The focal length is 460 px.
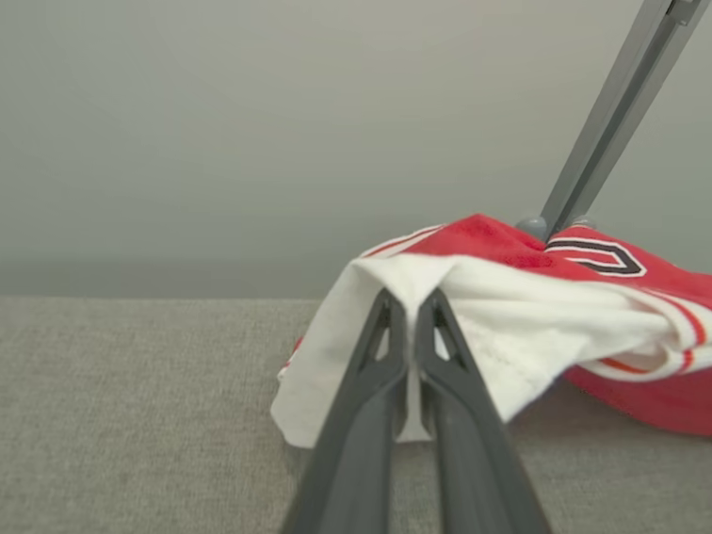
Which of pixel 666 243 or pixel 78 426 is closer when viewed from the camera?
pixel 78 426

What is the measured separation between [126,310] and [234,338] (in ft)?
0.183

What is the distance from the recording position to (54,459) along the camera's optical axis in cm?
17.6

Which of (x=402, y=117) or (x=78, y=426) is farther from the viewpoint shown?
(x=402, y=117)

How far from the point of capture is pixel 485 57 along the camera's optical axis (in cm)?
40.6

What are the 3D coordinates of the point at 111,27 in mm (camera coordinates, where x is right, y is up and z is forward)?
(-188, 186, 377)

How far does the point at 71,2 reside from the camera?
363 millimetres

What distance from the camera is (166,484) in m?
0.171

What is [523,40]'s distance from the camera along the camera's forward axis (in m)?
0.397

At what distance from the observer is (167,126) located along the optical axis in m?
0.437

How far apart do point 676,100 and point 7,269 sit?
2.431 feet

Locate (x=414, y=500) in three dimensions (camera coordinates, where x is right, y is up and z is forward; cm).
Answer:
(2.2, -8.8, 17.2)

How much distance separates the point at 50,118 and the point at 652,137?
0.601 meters

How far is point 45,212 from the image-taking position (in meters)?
0.489

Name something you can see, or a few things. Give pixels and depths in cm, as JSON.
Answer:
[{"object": "grey cloth-covered table", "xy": [8, 433], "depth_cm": 18.2}]

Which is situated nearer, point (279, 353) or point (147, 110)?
point (279, 353)

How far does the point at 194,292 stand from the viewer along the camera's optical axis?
1.886 ft

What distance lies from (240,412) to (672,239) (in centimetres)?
64.5
